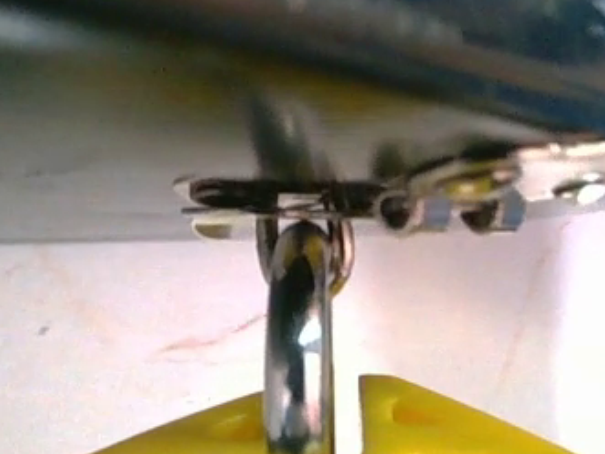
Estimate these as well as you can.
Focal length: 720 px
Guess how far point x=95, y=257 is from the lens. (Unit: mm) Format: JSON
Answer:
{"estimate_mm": 143}
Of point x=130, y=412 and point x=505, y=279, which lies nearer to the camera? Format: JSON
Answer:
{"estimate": "point x=130, y=412"}
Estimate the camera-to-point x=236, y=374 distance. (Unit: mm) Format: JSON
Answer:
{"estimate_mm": 172}
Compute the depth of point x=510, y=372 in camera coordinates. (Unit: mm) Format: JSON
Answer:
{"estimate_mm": 281}
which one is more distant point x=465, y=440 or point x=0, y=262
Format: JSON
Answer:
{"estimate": "point x=0, y=262"}
